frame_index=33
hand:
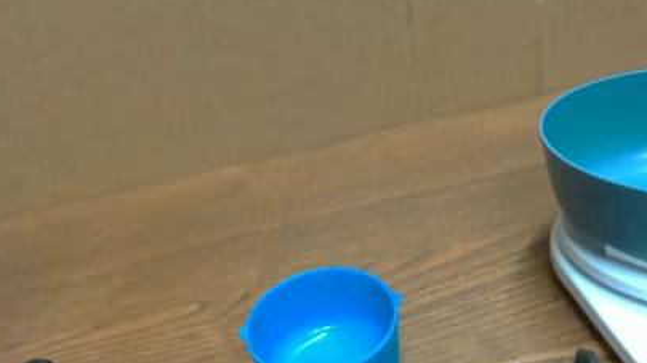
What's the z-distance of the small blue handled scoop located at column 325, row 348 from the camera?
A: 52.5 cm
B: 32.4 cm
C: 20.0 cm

B

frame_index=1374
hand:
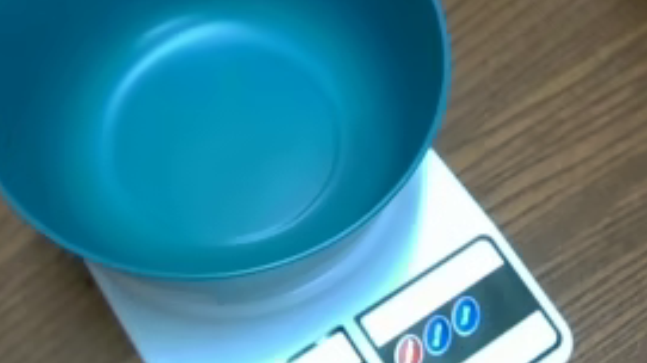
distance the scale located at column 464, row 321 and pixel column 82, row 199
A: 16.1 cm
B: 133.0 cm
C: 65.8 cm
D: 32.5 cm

A

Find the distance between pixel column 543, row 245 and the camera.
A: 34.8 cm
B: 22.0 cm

A

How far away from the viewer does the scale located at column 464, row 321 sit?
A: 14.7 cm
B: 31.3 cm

B

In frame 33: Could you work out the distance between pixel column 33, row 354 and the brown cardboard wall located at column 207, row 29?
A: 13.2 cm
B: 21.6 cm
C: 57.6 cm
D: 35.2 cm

D

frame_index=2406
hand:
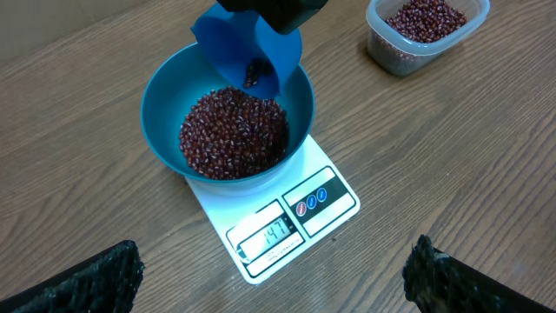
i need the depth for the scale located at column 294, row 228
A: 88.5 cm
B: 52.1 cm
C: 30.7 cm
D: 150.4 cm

C

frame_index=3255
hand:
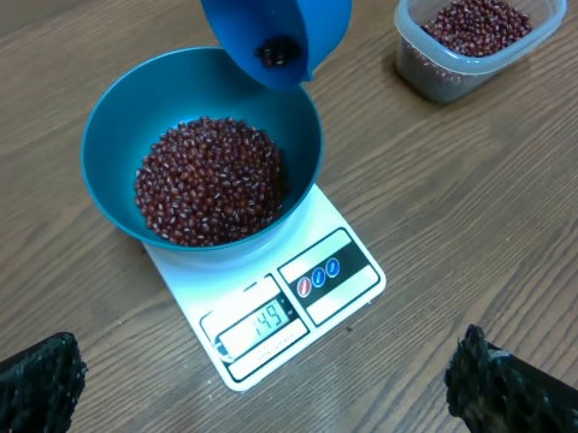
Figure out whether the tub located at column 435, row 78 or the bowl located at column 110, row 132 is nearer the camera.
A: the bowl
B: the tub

A

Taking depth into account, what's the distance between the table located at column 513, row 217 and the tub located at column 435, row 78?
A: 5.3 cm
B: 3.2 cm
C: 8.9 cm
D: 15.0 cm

D

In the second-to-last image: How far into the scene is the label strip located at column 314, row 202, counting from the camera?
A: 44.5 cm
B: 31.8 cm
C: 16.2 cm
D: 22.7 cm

B

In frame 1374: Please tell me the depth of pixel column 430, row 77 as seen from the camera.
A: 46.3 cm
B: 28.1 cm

B

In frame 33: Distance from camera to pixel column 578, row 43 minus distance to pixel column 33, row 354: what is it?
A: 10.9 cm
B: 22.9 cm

B

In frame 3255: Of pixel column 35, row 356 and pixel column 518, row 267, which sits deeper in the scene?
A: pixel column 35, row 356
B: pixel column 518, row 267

B

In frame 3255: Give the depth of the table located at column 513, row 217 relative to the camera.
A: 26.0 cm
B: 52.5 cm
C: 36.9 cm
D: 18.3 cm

C

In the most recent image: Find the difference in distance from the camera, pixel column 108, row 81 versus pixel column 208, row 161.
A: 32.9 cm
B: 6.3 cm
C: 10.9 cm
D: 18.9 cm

C

